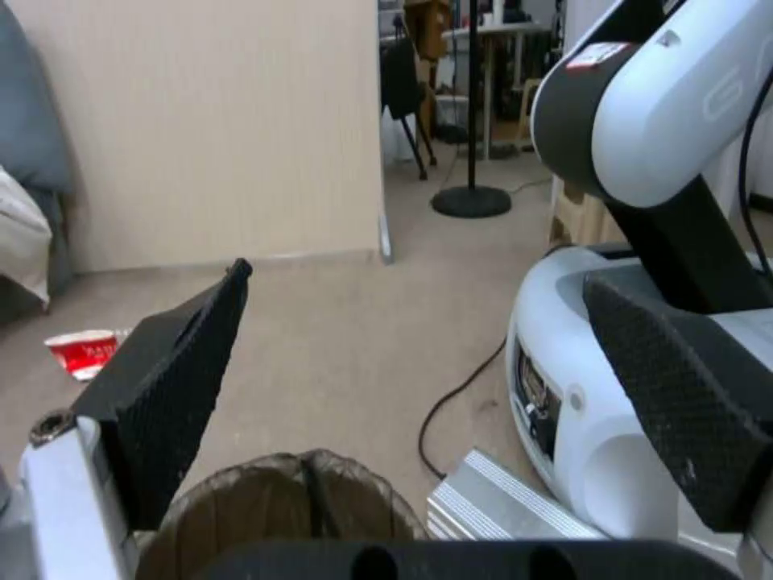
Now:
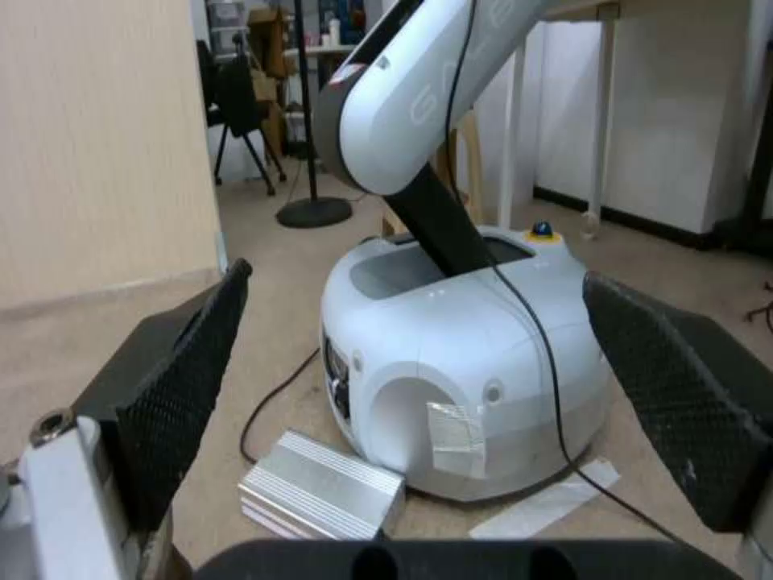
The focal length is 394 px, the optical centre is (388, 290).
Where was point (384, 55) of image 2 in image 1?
[669, 29]
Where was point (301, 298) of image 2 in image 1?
[465, 294]
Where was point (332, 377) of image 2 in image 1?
[526, 400]
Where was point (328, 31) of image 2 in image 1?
[490, 9]
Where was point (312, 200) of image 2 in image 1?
[469, 189]
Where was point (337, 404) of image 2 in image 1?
[532, 434]
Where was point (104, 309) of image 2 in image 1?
[281, 277]
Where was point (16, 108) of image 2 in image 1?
[229, 92]
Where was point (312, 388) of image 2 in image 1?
[489, 401]
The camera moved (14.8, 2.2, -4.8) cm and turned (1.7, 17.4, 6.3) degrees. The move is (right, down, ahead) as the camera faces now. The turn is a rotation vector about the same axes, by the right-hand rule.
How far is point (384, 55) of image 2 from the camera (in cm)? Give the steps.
Match in image 1: (669, 29)
Lens distortion: small, but non-square pixels can throw off triangulation
Estimated depth ≈ 54.4 cm
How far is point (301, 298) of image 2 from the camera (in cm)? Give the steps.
Match in image 1: (465, 294)
Lens distortion: small
With the camera's turn undone = (465, 294) rotated by (-1.7, -17.4, -6.3) degrees = (345, 304)
Disparity in x = 345 - 301 = 44 px
Pixels from centre = 345 - 388 = -43 px
Depth = (focal length × move right - pixels from centre × move ahead) / disparity = (394 × 14.8 - (-43) × (-4.8)) / 44 = (5831.2 - 206.4) / 44 = 5624.8 / 44 = 127.8 cm
